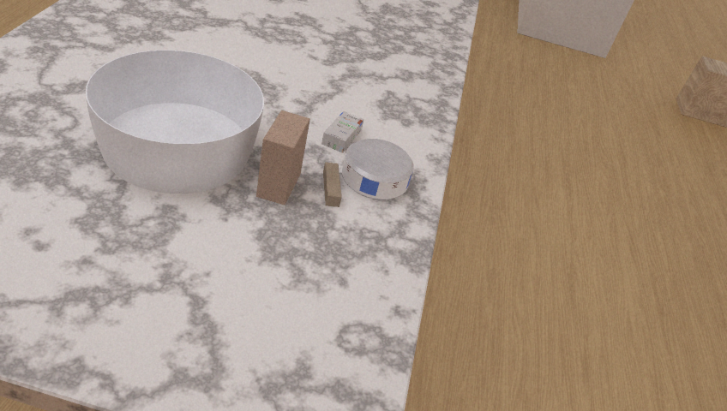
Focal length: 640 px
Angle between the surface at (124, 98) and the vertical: 11 degrees
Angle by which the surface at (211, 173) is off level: 80 degrees
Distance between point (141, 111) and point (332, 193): 10.6 in
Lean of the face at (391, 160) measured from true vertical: 90 degrees
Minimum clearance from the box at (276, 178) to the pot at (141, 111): 0.8 in
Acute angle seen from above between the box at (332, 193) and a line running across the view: 85 degrees
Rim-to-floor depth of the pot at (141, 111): 2.8 in
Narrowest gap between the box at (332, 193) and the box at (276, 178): 1.1 in
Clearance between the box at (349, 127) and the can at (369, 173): 0.7 in
